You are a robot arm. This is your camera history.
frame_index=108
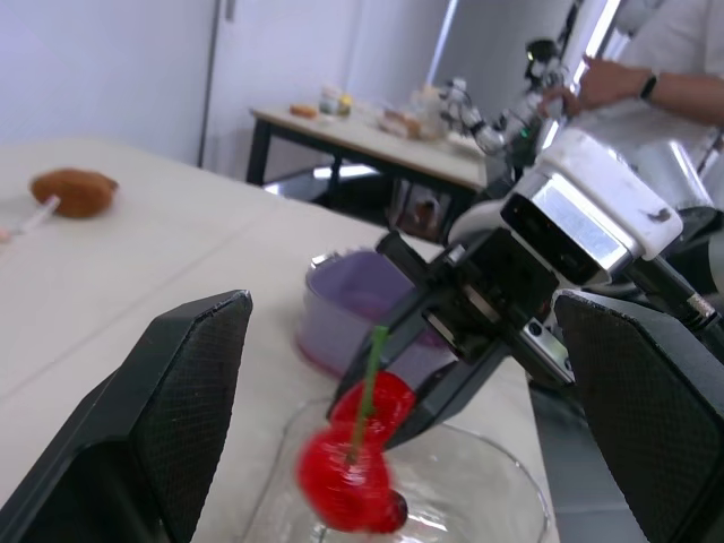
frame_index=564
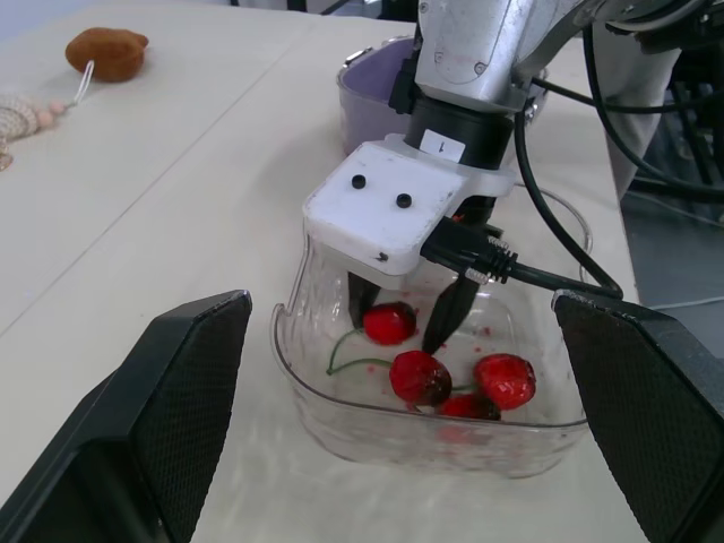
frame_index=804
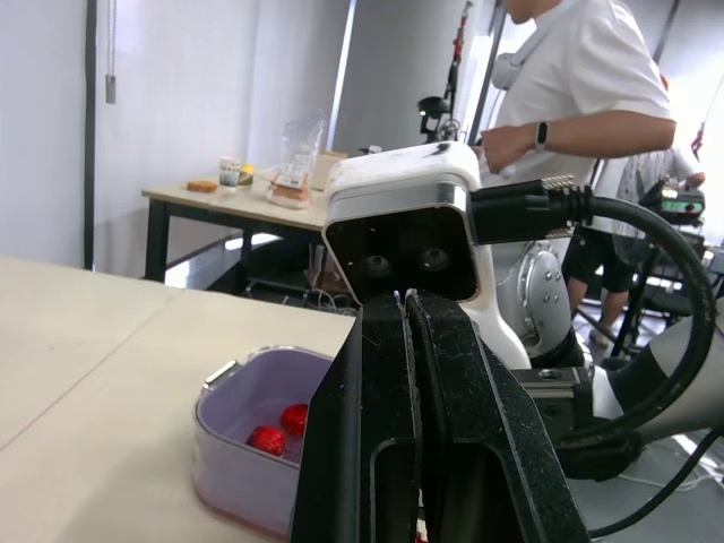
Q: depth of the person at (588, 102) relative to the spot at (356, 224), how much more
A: 77.2 cm
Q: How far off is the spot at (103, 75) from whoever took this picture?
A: 109.2 cm
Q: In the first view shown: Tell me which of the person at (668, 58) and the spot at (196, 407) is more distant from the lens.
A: the person at (668, 58)
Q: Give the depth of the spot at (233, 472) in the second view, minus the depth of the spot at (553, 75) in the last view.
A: -72.2 cm
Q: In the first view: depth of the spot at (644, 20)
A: 101.2 cm
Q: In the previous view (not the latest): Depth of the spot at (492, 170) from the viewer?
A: 19.8 cm
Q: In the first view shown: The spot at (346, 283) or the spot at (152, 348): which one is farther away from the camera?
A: the spot at (346, 283)
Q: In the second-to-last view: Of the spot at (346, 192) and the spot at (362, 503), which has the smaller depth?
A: the spot at (346, 192)
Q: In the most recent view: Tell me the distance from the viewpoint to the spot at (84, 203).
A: 110.0 cm
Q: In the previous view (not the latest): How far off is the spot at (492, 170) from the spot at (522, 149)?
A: 2.3 cm
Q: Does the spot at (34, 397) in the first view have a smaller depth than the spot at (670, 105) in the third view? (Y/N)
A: Y
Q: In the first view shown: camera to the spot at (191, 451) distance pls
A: 7.0 cm
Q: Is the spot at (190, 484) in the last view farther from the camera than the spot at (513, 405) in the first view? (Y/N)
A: N
